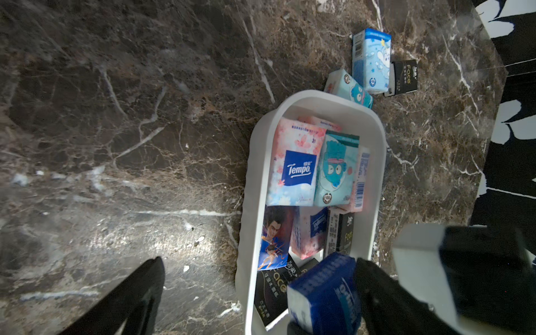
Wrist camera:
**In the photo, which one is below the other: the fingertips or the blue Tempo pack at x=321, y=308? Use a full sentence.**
In the photo, the blue Tempo pack at x=321, y=308 is below the fingertips.

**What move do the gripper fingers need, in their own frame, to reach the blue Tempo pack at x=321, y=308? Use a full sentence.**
The arm brings its fingertips to the blue Tempo pack at x=321, y=308 by translating the gripper 35 millimeters to the right, 38 millimeters down and 2 millimeters forward.

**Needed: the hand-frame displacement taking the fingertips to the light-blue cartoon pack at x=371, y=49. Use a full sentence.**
Your fingertips get to the light-blue cartoon pack at x=371, y=49 if you move the hand 144 millimeters to the right, 101 millimeters up and 224 millimeters forward.

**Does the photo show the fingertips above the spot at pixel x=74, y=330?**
Yes.

